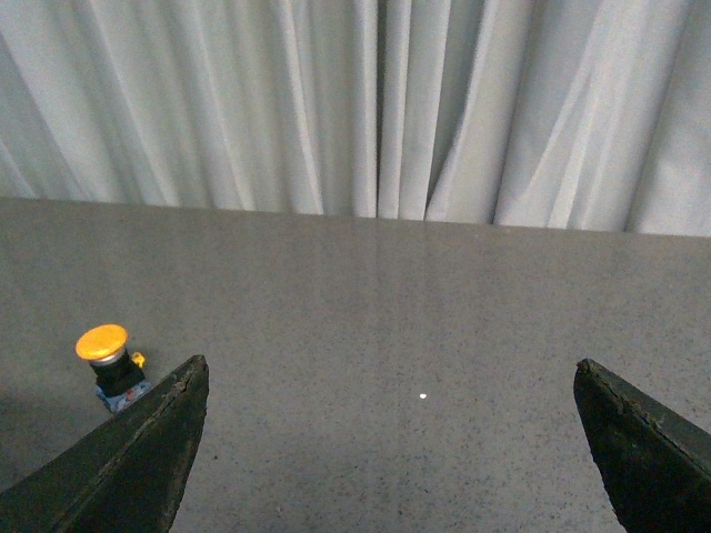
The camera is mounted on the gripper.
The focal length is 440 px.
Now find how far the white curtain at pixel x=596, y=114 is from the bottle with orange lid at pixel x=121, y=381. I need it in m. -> 0.586m
